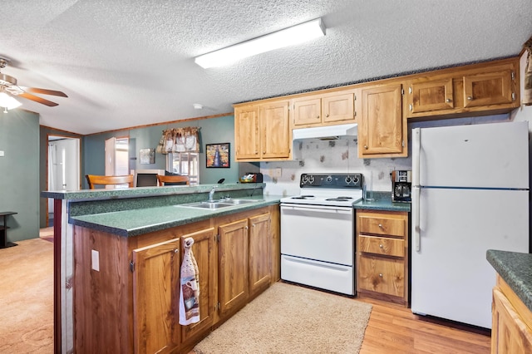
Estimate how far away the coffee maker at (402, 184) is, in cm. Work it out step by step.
Edge pixels: (401, 170), (401, 201)
Physical size ≈ 32.7 cm
Apparent size = 201 − 170 = 31 px
Focal length ≈ 260 px
Depth = focal length × physical size / apparent size = 260 × 32.7 / 31 = 274.3 cm
